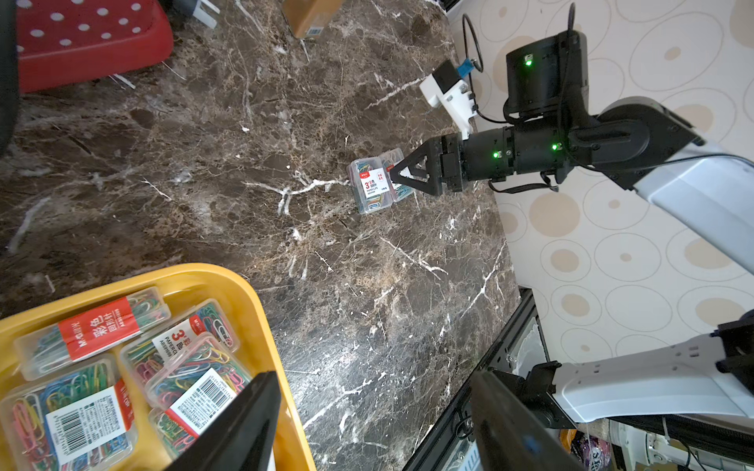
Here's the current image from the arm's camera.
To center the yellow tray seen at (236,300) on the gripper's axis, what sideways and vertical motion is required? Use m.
0.118 to the left, then 0.062 down

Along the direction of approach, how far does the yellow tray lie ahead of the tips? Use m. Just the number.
0.118

